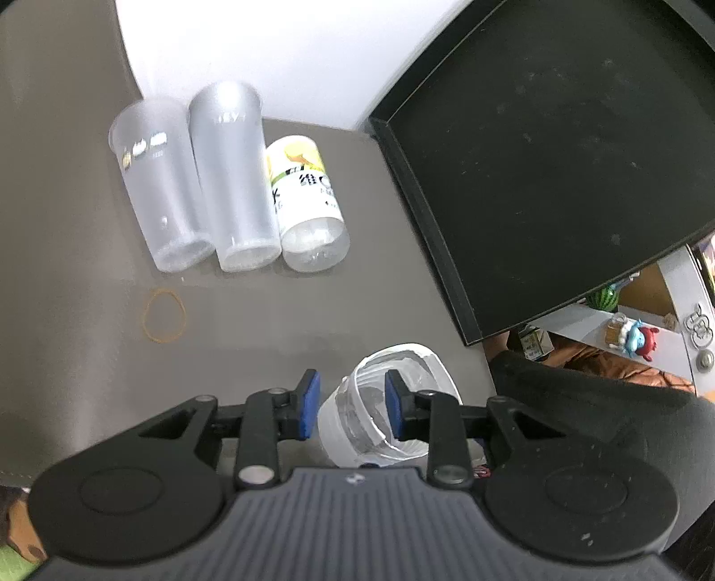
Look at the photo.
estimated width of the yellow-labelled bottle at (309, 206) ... 5 centimeters
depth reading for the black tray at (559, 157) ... 22 centimeters
